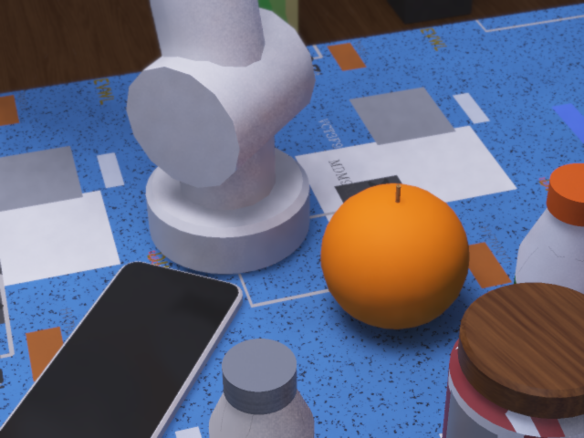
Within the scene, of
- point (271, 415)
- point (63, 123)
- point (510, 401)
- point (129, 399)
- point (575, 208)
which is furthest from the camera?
point (63, 123)

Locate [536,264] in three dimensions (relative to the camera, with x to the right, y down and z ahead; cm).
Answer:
(11.1, 2.0, 53.4)

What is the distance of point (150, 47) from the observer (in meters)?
2.73

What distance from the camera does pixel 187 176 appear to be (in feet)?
2.16

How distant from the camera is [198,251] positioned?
0.68 m

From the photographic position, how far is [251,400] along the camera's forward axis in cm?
46.2

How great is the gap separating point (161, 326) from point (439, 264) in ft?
0.51

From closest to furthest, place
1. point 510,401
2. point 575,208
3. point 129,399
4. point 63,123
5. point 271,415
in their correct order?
point 510,401 → point 271,415 → point 575,208 → point 129,399 → point 63,123

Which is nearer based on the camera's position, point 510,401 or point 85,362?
point 510,401

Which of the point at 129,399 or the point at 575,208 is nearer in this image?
the point at 575,208

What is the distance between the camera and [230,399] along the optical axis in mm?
469

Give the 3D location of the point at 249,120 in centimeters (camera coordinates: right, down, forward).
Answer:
(-2.3, -5.2, 62.9)

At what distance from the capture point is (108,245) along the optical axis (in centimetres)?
71.3

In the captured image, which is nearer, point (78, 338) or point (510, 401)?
point (510, 401)

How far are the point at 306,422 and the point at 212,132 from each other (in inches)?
7.94

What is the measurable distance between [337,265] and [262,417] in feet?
0.54

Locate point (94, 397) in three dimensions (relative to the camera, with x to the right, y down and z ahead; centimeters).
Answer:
(-10.1, 9.1, 60.2)

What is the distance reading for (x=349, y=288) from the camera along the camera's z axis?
2.026 ft

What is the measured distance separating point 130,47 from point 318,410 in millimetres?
2213

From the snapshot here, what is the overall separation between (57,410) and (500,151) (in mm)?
352

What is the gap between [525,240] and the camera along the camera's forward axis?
0.55 meters

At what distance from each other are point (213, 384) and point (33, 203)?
203 millimetres

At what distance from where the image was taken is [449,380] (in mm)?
458
